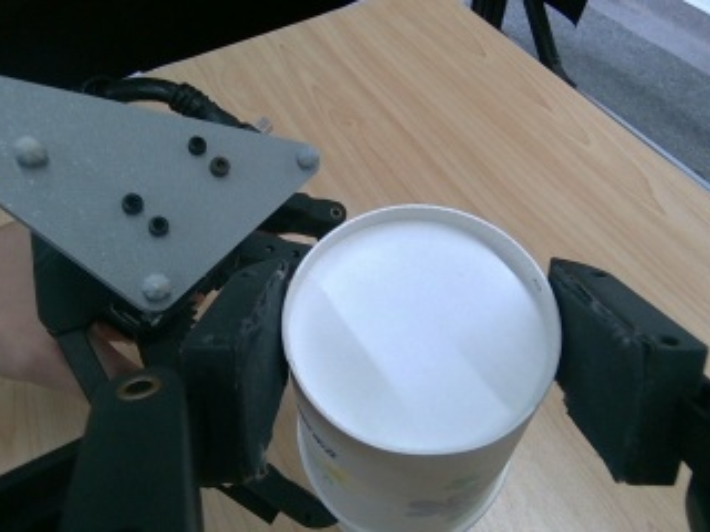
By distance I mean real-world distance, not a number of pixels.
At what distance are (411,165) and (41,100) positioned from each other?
308mm

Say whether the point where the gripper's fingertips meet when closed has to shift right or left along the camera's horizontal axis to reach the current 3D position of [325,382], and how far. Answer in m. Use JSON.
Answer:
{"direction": "left", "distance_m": 0.018}

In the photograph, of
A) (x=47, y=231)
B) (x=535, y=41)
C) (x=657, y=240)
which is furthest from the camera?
(x=535, y=41)

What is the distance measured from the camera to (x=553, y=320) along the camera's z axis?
8.4cm

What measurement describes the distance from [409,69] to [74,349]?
0.401 meters

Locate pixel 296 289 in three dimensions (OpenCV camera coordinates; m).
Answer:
(-0.011, 0.004, 0.091)

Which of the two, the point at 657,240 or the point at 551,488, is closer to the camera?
the point at 551,488

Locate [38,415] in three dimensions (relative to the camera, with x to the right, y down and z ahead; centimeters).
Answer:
(-18.8, 8.9, 29.2)

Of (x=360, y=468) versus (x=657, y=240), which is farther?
(x=657, y=240)

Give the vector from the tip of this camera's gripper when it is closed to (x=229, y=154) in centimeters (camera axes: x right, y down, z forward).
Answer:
(-4.5, -3.5, 1.3)

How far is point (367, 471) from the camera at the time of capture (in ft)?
0.272

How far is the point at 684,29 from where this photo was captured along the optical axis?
4.767 feet

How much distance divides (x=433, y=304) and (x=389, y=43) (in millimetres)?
458

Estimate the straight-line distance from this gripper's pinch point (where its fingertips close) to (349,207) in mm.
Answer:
263

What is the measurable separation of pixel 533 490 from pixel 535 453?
20 millimetres

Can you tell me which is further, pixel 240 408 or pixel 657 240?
pixel 657 240

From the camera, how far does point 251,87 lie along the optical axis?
17.81 inches

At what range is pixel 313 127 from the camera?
0.419 metres

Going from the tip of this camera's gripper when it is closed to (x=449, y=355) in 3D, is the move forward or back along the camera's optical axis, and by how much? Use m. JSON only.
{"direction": "back", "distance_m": 0.029}

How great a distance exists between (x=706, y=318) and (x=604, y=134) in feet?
0.581

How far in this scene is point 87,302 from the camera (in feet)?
0.490

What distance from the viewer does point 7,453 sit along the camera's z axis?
0.922 feet

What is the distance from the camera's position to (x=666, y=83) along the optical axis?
1359 millimetres

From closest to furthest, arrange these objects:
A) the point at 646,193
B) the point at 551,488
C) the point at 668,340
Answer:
1. the point at 668,340
2. the point at 551,488
3. the point at 646,193

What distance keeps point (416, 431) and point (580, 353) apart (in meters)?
0.032

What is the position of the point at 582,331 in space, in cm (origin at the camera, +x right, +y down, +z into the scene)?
(3.9, 1.1, 8.2)

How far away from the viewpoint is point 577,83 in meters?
1.375
